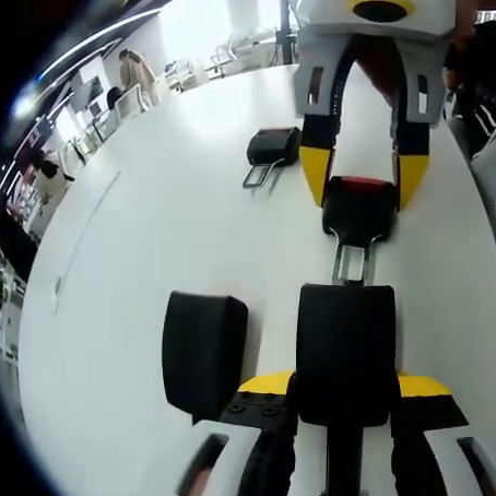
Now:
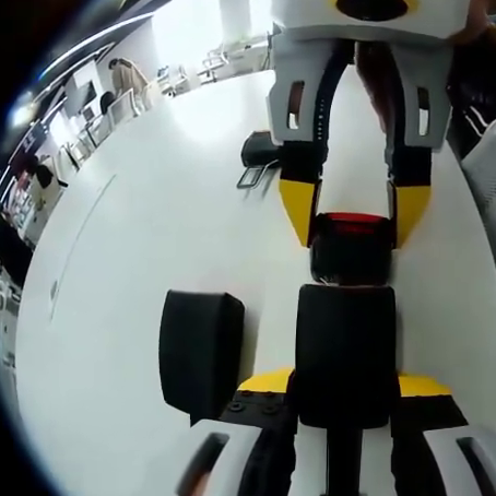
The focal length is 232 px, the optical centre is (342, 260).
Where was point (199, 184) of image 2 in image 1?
[205, 181]
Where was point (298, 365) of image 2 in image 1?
[299, 367]
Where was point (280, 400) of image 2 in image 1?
on the gripper
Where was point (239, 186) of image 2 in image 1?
[245, 185]
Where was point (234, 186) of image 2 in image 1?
[240, 184]
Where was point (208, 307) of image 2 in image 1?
[211, 309]
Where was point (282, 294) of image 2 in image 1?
[284, 295]
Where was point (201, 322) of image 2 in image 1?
[204, 324]
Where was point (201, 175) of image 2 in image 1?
[207, 172]
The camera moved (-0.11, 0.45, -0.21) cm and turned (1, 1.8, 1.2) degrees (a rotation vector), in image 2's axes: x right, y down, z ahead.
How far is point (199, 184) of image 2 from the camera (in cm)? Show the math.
Same point in image 1: (205, 181)
Lens distortion: too large to triangulate
Estimated depth ≈ 19.9 cm
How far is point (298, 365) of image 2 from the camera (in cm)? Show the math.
Same point in image 1: (299, 367)
Lens distortion: too large to triangulate
Estimated depth ≈ 9.4 cm
